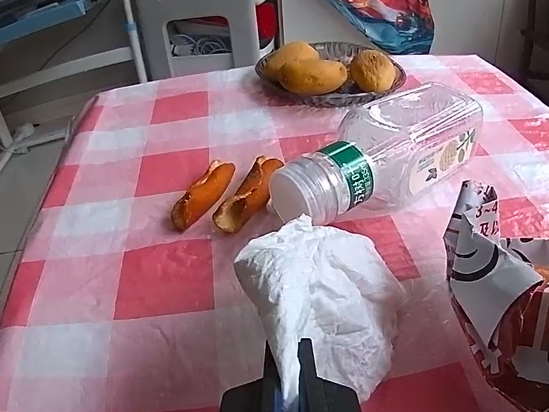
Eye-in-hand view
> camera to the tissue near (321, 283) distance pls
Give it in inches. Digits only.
5.7
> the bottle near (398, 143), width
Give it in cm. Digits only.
6.5
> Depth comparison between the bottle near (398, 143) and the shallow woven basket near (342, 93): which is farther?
shallow woven basket
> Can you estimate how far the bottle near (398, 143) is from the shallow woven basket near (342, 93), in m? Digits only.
0.166
